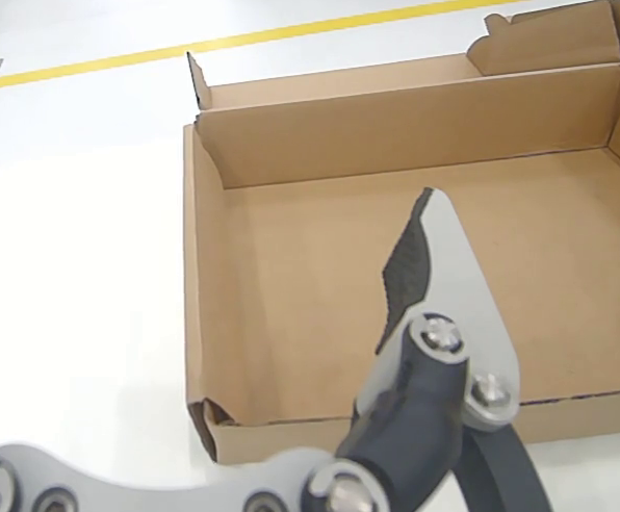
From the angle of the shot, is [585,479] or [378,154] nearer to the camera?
[585,479]

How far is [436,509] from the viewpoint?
26.2cm

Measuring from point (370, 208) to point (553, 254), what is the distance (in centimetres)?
11.2

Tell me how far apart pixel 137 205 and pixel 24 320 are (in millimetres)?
127

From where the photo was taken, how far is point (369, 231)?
1.212 ft

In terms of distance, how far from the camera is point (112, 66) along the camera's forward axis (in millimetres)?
1872

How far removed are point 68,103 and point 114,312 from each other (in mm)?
1697

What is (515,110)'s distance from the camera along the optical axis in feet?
1.32

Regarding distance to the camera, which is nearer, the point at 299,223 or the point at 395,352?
the point at 395,352

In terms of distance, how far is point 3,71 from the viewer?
73.31 inches

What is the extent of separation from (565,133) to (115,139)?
1468 millimetres

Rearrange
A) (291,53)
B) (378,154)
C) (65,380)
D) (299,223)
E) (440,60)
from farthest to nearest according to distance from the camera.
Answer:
(291,53)
(440,60)
(378,154)
(299,223)
(65,380)

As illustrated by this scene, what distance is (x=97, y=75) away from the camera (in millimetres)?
1831

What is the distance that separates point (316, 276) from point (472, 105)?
0.17 metres

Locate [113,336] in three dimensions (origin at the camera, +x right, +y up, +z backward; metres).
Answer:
(-0.123, -0.054, -0.313)

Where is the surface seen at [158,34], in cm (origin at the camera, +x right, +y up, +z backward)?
(-63.8, 97.8, -203.7)

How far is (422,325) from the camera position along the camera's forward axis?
0.10m

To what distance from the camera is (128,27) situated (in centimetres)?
208.0

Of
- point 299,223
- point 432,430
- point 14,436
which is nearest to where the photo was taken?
point 432,430

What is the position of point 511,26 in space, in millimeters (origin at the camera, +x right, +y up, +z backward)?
(199, 226, -526)

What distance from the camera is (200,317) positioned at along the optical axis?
0.24m

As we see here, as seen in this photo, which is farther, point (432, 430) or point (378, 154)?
point (378, 154)

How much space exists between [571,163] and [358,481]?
15.99 inches
